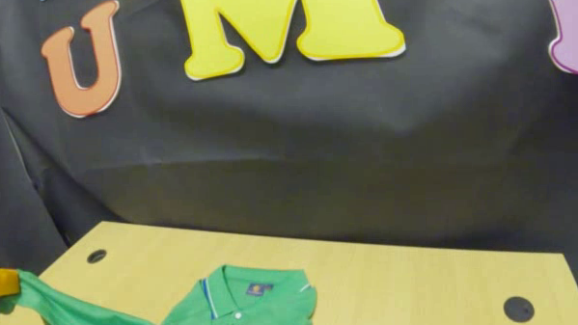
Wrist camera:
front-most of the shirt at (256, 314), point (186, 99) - the shirt at (256, 314)
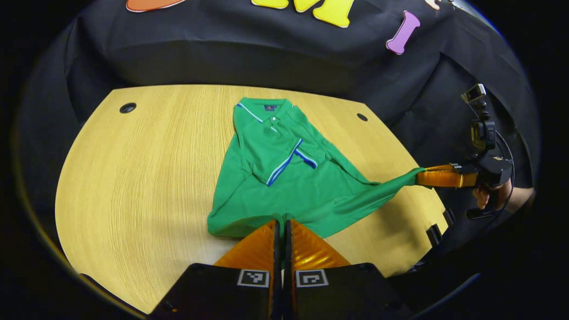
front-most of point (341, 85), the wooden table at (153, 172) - the wooden table at (153, 172)
